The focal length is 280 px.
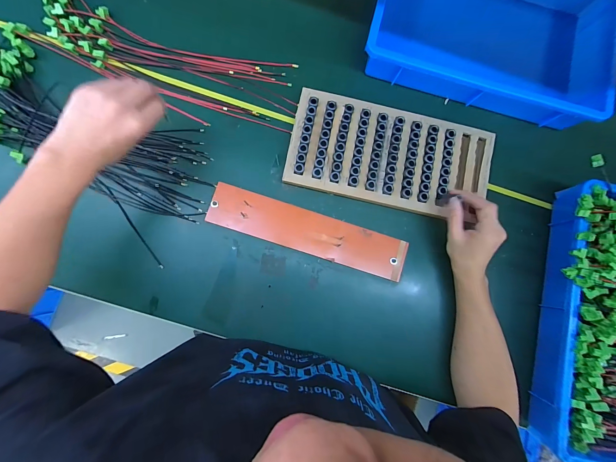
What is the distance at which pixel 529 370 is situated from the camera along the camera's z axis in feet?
1.599

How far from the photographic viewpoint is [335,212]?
1.641ft

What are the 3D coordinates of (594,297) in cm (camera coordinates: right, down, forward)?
(43.0, 10.0, 42.5)

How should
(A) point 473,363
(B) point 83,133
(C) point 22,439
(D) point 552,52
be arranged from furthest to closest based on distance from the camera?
(D) point 552,52 > (A) point 473,363 > (B) point 83,133 > (C) point 22,439

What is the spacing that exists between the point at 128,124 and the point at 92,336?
1053 mm

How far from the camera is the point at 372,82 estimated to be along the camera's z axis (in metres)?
0.523

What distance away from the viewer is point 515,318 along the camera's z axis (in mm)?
507

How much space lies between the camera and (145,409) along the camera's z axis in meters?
0.254

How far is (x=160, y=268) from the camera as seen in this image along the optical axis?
462 millimetres

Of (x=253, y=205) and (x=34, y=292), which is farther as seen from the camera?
(x=253, y=205)

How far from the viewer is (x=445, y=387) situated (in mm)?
469

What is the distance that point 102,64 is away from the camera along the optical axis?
48.7 cm

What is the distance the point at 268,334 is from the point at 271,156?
0.992 feet

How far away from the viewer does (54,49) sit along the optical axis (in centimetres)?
48.1

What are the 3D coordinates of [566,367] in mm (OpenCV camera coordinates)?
(385, 202, 421)

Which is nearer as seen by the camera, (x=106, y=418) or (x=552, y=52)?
(x=106, y=418)

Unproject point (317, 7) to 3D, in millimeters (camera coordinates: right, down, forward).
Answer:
(19, -431, 546)

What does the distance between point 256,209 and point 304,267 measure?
0.420 ft

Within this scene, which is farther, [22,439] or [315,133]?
[315,133]

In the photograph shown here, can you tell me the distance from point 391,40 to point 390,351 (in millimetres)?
689

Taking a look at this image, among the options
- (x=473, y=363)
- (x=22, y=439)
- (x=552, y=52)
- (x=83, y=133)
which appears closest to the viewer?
(x=22, y=439)

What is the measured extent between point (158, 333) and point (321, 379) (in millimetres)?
931

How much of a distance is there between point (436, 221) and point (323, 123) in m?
0.252
